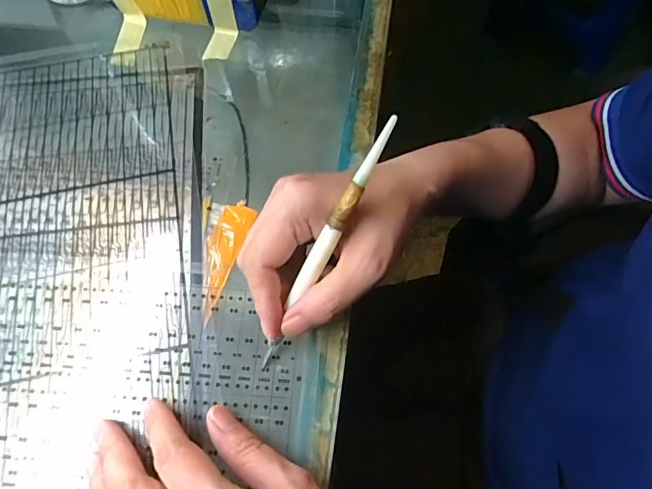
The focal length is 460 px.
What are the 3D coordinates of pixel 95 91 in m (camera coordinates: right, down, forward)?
(-0.176, -0.117, 0.348)

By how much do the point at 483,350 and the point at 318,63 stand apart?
0.400 meters

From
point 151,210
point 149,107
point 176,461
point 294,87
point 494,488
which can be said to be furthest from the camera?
point 294,87

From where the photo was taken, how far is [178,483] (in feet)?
0.654

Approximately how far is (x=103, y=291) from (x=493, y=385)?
34.2 cm

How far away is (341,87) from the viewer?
577mm

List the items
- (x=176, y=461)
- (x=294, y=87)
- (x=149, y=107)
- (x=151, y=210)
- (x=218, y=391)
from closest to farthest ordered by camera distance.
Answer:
(x=176, y=461) < (x=218, y=391) < (x=151, y=210) < (x=149, y=107) < (x=294, y=87)

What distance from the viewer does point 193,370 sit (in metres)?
0.257

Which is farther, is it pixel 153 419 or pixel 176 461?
pixel 153 419

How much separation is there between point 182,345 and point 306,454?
0.303ft

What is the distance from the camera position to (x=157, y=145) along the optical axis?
0.321 meters

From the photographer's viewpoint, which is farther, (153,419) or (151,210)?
(151,210)

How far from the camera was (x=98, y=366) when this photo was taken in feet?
0.844

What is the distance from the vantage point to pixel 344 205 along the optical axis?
0.223 m

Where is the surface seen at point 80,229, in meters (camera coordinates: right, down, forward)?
(-0.159, -0.010, 0.295)

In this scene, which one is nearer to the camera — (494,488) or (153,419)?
(153,419)

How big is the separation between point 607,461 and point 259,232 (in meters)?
0.302

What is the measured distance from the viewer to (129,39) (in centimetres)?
37.4

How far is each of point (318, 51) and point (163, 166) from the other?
0.358m

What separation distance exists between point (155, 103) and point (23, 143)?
0.097m

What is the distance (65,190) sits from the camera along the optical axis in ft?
1.013

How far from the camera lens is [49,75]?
1.172ft

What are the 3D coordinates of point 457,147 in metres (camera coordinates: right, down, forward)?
(0.084, -0.062, 0.289)
